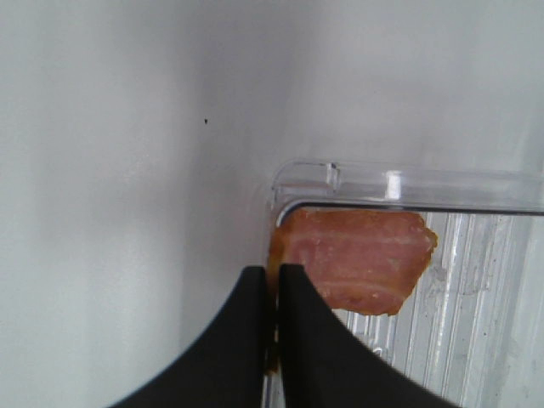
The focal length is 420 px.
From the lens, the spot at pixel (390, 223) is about 7 inches away.
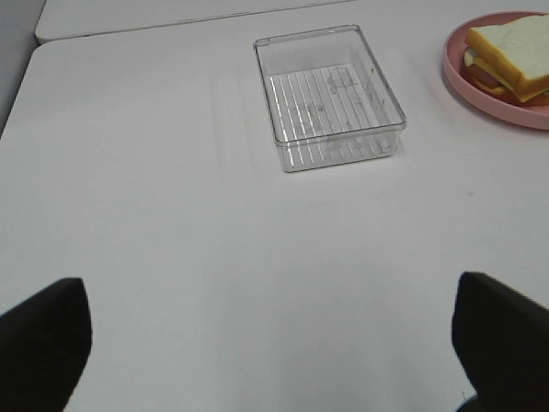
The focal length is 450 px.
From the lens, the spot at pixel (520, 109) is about 19 inches away.
